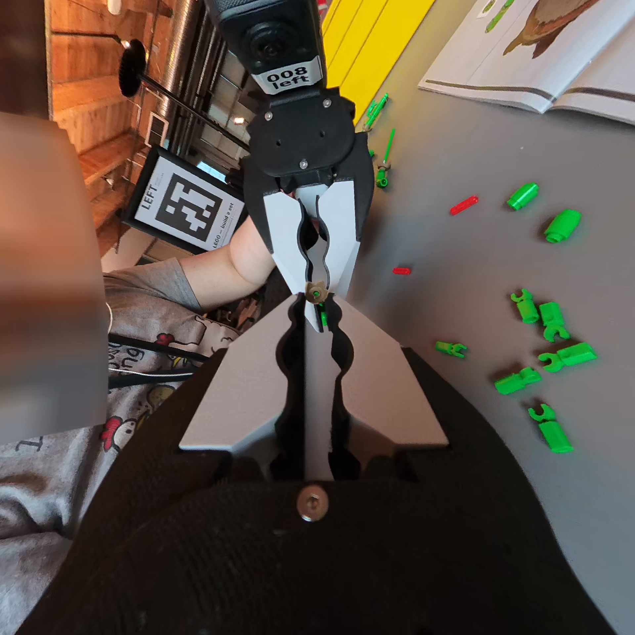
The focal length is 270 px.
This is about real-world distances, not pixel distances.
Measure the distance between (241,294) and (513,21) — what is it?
44.8 cm

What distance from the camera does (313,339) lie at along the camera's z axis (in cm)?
26.7

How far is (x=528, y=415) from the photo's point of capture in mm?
96

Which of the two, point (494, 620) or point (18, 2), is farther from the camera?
point (18, 2)

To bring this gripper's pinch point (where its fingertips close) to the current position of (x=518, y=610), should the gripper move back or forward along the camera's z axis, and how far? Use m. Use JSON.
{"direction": "back", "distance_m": 0.115}

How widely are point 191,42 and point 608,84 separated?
717.8cm

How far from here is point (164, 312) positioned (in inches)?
16.51

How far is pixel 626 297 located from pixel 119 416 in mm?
387

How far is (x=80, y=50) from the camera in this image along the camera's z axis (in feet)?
12.51

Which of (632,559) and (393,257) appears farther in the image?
(393,257)

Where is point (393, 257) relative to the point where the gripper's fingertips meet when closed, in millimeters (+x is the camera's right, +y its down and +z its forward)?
(60, -33, 51)

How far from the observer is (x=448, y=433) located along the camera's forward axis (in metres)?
0.07

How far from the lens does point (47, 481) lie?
23.8cm

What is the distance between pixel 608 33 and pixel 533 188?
0.258 ft

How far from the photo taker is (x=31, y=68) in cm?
203.7

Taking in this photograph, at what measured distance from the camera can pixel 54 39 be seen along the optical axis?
333.3 centimetres

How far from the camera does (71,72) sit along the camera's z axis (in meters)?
3.81

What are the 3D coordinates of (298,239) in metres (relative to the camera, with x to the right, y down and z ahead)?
(-0.013, -0.054, 0.183)

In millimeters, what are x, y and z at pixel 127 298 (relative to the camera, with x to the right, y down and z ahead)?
(-296, -29, 416)

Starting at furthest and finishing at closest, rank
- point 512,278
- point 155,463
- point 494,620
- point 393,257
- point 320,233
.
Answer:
point 320,233 → point 393,257 → point 512,278 → point 155,463 → point 494,620

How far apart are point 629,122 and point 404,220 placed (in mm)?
120

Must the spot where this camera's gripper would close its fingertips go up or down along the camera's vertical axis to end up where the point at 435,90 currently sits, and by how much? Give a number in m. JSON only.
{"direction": "up", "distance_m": 0.193}

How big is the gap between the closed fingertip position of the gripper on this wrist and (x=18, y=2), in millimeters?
3357

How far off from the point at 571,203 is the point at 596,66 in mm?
65

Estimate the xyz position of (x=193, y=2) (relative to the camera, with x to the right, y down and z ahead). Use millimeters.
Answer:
(-2057, -5241, 4437)

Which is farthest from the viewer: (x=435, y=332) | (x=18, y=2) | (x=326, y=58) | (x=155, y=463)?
(x=18, y=2)

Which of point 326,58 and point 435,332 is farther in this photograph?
point 326,58
